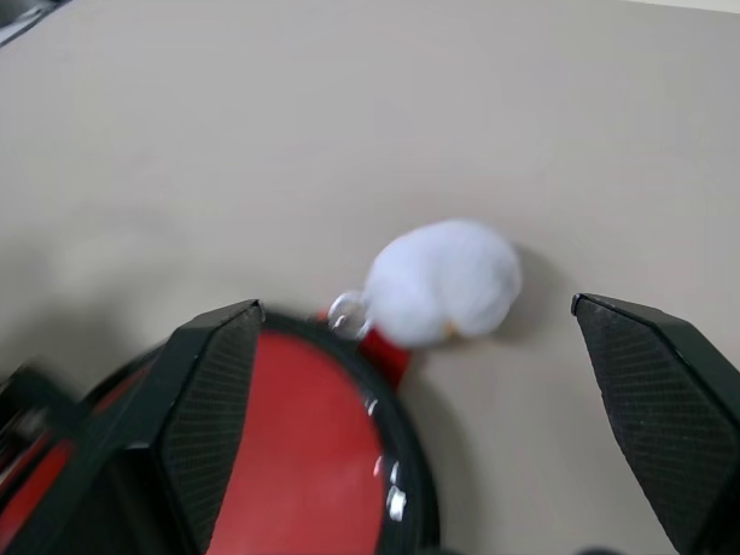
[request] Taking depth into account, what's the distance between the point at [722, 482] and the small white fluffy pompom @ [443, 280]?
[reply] 14.0 centimeters
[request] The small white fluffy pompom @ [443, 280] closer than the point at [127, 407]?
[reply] No
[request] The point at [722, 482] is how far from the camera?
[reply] 6.3 centimeters
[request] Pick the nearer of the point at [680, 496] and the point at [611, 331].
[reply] The point at [680, 496]
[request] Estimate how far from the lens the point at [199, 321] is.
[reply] 8.5 centimeters
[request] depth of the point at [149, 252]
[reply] 29.0 centimeters
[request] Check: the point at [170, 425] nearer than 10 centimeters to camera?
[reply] Yes
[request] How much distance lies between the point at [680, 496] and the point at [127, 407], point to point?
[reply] 8.1 centimeters
